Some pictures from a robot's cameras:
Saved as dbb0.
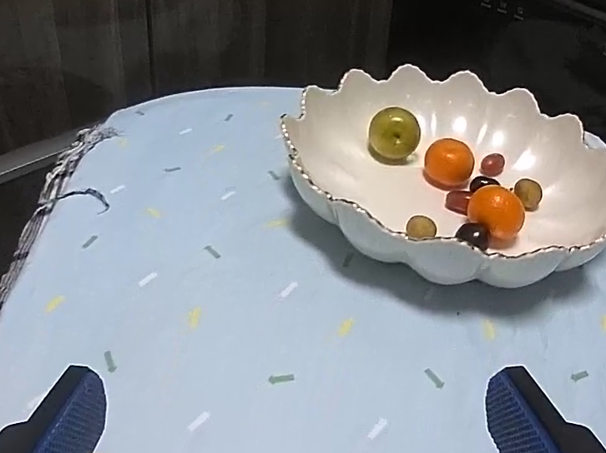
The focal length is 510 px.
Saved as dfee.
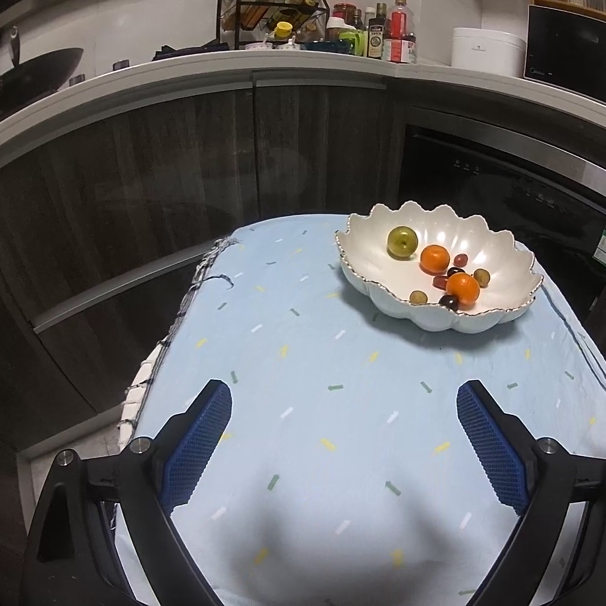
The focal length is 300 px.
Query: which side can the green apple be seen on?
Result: right
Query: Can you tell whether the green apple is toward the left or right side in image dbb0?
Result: right
